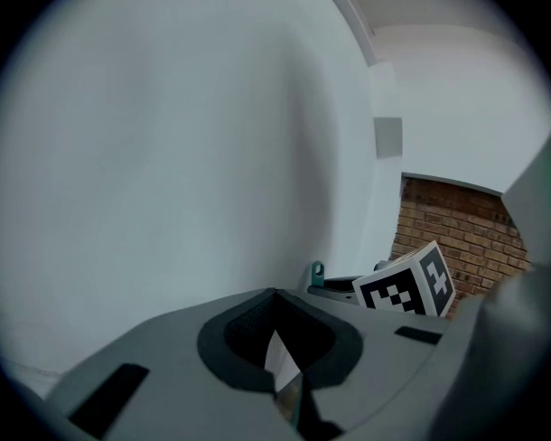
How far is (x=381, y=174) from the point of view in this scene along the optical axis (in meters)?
0.63

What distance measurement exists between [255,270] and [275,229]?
0.05 metres

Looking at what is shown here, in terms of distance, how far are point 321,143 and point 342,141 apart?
0.11 m

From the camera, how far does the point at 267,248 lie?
0.495ft

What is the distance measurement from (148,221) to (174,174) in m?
0.04

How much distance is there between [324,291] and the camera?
7.30 inches

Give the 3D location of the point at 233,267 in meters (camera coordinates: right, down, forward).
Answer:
(-0.040, 0.044, 0.122)

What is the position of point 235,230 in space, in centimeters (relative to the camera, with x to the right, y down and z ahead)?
(-3.5, 0.9, 11.7)

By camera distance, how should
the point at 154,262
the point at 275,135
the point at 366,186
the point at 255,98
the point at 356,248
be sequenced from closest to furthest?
the point at 154,262
the point at 255,98
the point at 275,135
the point at 366,186
the point at 356,248

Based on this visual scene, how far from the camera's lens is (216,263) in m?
0.11

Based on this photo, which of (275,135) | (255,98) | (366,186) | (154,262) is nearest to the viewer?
(154,262)

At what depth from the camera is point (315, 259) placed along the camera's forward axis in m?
0.25

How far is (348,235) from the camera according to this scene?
0.41 meters

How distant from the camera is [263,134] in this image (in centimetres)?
11.5

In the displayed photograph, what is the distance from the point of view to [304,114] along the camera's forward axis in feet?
0.49

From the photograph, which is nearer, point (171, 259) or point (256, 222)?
point (171, 259)

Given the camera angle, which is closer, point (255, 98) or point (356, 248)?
point (255, 98)

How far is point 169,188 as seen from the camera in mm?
73

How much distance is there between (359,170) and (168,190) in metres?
0.47

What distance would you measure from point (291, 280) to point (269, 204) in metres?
0.13

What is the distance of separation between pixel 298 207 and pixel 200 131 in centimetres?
13.7

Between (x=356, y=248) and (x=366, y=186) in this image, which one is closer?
(x=366, y=186)

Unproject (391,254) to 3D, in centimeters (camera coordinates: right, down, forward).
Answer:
(75.3, 21.6, 71.7)
